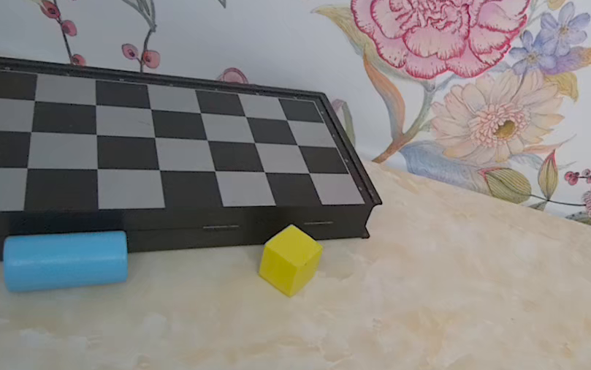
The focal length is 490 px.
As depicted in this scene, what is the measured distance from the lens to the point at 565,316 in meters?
0.386

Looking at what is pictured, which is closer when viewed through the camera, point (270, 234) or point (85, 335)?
point (85, 335)

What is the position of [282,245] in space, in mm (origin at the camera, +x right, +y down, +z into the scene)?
(-6, 39, 348)

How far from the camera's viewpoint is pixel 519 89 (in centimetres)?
46.6

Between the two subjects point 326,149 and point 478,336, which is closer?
point 478,336

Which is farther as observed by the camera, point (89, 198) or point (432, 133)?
point (432, 133)

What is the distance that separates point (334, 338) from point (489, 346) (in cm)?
12.3

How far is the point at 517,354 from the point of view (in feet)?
1.135

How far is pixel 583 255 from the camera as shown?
1.505 ft

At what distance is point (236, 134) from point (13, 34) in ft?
0.792

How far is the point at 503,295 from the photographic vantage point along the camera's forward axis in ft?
1.287

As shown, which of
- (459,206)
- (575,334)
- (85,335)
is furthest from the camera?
(459,206)

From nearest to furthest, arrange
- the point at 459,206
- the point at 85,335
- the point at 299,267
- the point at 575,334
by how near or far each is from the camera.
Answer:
the point at 85,335
the point at 299,267
the point at 575,334
the point at 459,206

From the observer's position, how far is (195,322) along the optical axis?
1.070 ft

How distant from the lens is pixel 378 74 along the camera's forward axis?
48.4 centimetres

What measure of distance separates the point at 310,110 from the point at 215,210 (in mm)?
160

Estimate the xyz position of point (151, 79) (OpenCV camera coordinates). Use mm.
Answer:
(-110, -79, 453)

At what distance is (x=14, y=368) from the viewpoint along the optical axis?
0.290 meters

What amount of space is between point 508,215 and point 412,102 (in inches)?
5.92

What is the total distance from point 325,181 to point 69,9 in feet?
0.908

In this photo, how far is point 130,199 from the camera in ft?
1.126

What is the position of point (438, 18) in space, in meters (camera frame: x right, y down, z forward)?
(0.133, -0.144, 0.445)

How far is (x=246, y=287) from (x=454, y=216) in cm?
21.8
